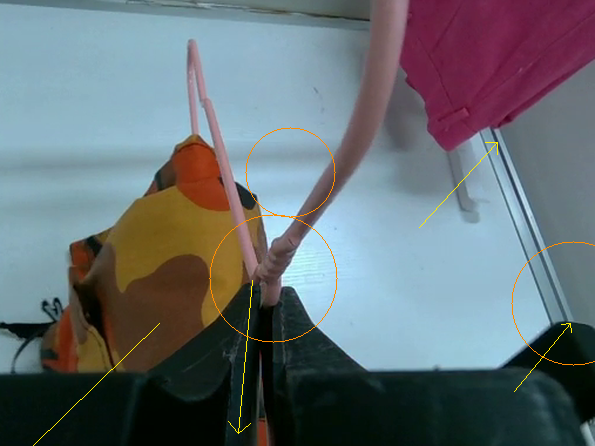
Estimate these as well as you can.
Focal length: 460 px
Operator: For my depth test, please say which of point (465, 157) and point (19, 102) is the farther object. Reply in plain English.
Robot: Looking at point (465, 157) and point (19, 102), the one further back is point (465, 157).
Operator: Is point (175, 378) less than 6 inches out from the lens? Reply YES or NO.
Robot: YES
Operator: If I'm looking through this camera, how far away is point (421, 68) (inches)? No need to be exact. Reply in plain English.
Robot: In this image, the depth of point (421, 68) is roughly 23 inches.
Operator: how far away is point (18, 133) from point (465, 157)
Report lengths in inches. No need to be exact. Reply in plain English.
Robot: distance from point (465, 157) to point (18, 133) is roughly 23 inches
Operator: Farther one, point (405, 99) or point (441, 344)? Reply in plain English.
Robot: For point (405, 99) versus point (441, 344), the deeper object is point (405, 99).
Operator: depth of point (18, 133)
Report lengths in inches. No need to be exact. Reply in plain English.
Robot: In camera coordinates, point (18, 133) has a depth of 20 inches.
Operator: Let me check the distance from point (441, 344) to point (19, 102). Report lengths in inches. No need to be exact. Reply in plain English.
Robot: The Euclidean distance from point (441, 344) to point (19, 102) measures 22 inches.
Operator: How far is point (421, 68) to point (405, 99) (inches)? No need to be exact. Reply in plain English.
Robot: The segment joining point (421, 68) and point (405, 99) has a length of 5 inches.
